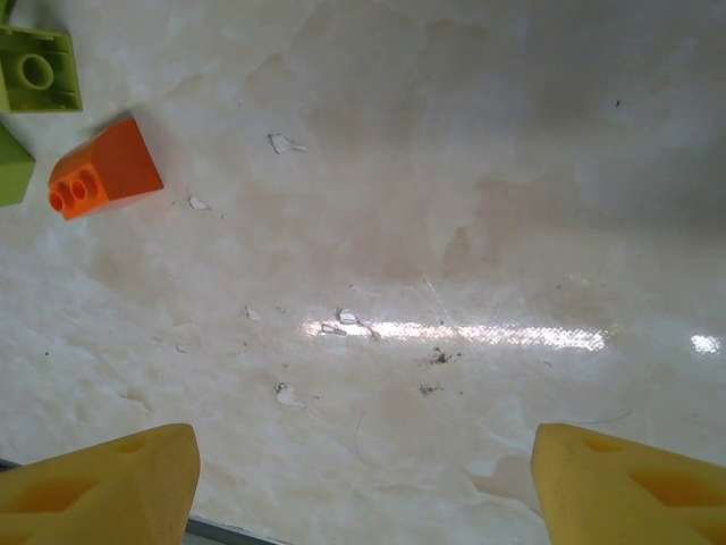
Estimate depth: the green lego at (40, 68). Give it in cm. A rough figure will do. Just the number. 18
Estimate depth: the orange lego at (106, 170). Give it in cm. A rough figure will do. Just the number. 17
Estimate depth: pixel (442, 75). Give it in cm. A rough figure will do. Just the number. 14
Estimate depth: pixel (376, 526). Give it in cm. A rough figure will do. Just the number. 22
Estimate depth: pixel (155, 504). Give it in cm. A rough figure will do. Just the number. 8
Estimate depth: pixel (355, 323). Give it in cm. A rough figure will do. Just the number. 18
